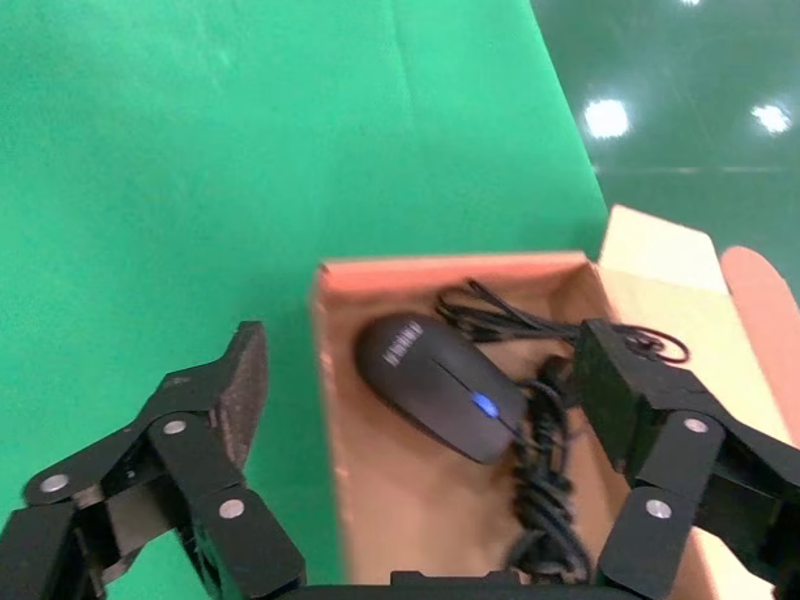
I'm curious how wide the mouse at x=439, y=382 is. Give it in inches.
2.2
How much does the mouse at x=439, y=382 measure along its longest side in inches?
4.2
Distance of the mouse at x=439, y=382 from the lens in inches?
12.6
